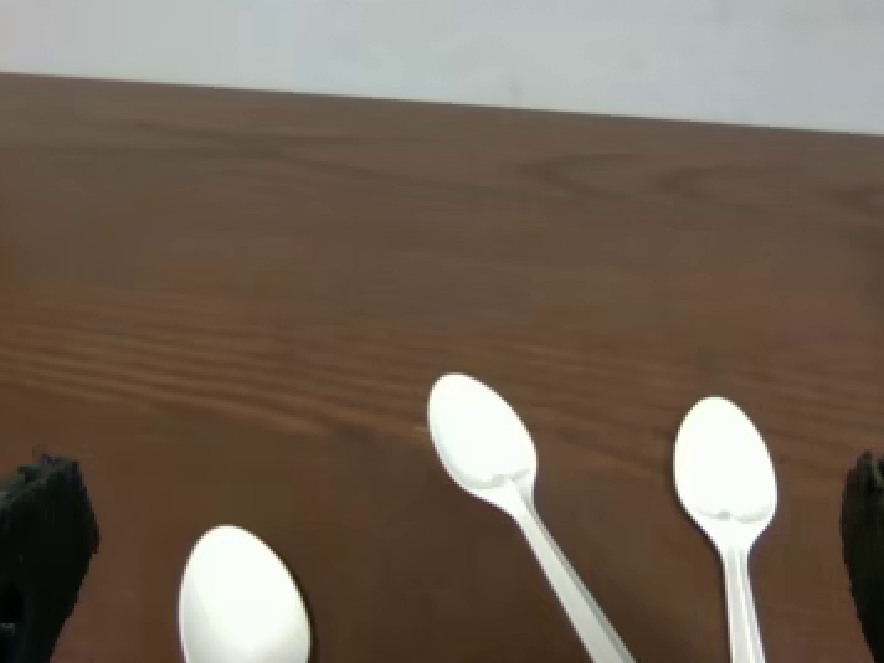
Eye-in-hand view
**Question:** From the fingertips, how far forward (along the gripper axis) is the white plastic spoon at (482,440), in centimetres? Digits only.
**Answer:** 17.4

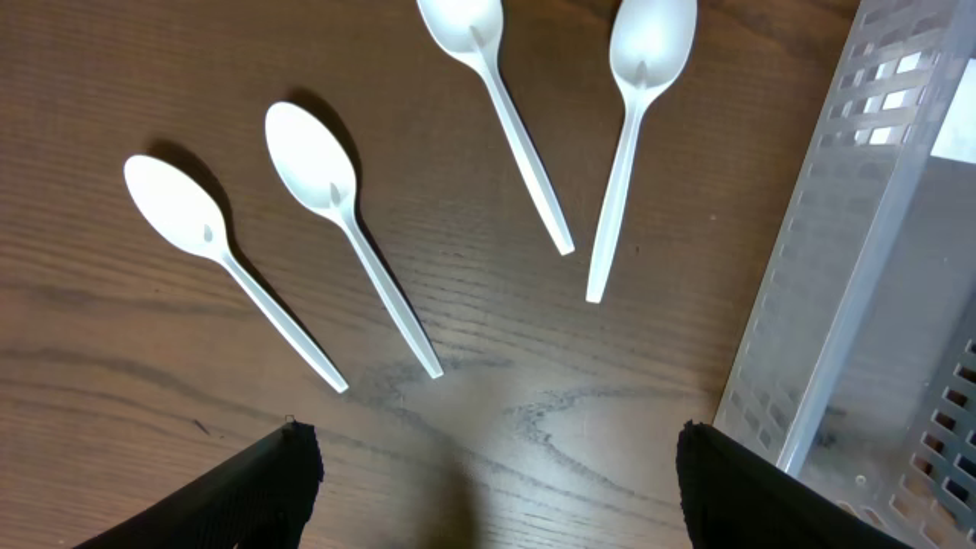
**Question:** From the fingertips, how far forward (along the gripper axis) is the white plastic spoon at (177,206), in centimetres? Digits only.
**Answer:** 18.5

